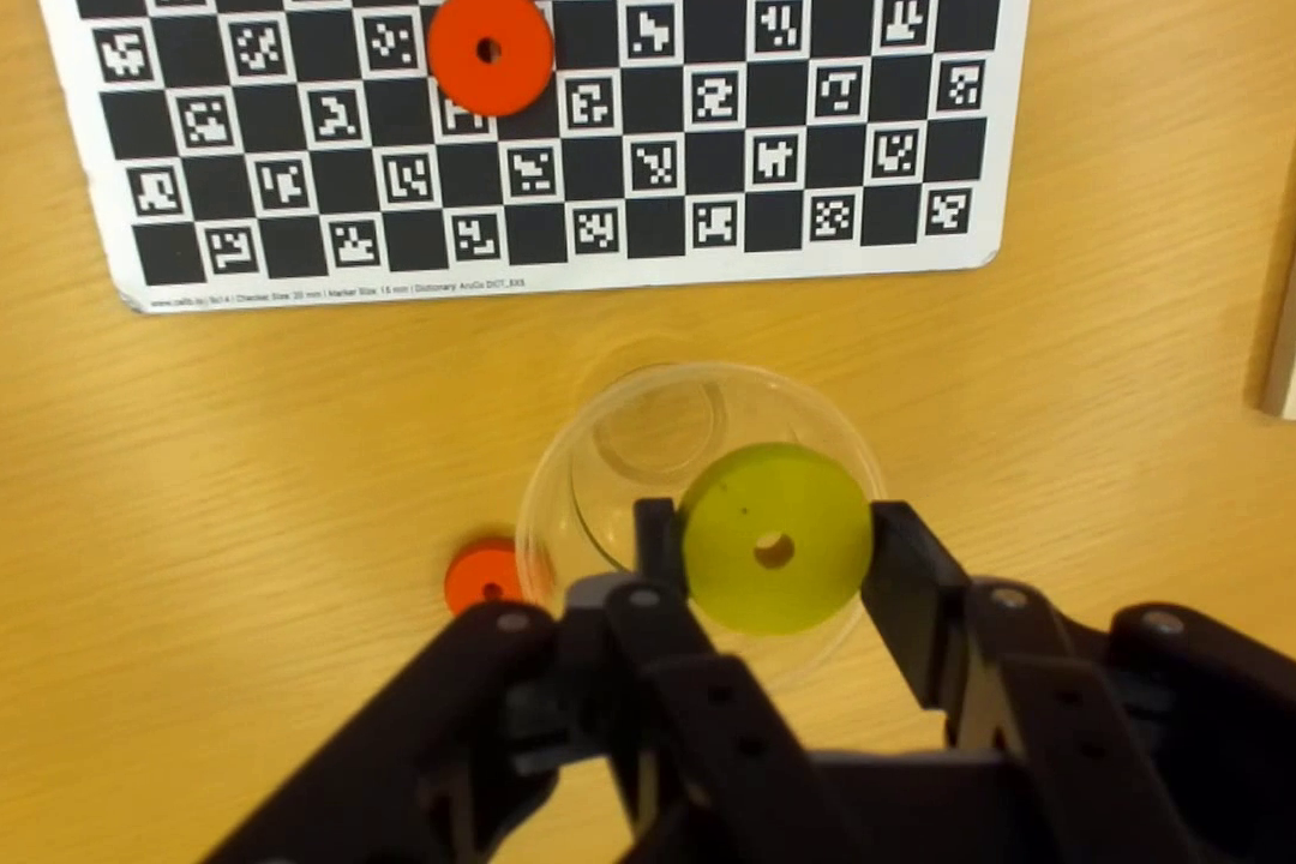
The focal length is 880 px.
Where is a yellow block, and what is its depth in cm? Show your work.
Location: (785, 503)
Edge pixels: (768, 443), (786, 633)
Size in the image = √((786 − 768)² + (633 − 443)²) = 191 px
Physical size ≈ 3.8 cm
Distance = focal length × physical size ÷ size in the image = 880 × 3.8 ÷ 191 = 17.5 cm
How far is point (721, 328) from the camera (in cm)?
31.5
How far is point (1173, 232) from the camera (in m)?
0.313
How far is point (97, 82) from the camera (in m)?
0.268
